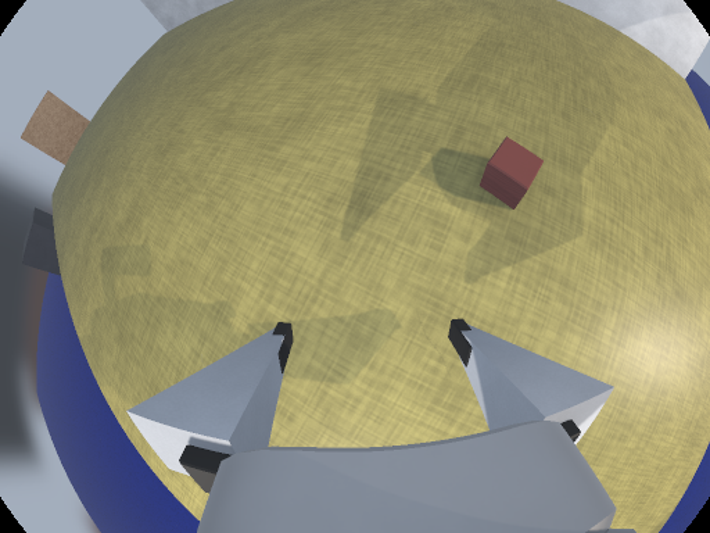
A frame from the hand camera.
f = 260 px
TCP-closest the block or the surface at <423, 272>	The surface at <423, 272>
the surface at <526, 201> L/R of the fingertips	Right
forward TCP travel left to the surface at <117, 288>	101 millimetres
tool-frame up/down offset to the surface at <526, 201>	56 millimetres up
